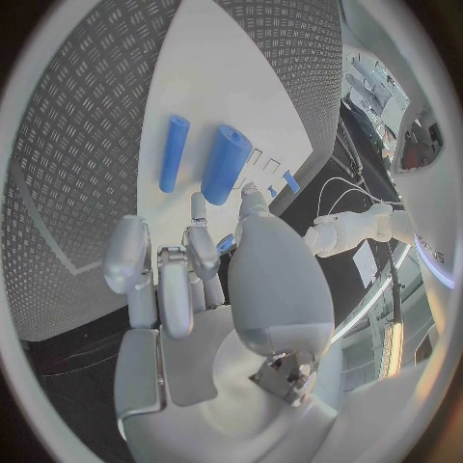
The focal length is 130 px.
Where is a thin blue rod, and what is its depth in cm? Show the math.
Location: (174, 153)
Opposite edges: (167, 192), (180, 116)
Apparent size = sqrt((180 - 167)**2 + (192 - 116)**2) = 77 px
Real size ~ 4.7 cm
Distance from the camera = focal length * real size / apparent size = 130 * 4.7 / 77 = 7.9 cm
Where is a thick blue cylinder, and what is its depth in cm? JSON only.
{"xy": [228, 164], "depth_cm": 10.5}
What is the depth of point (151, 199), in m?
0.116
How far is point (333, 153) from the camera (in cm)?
58.1
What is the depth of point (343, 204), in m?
0.595
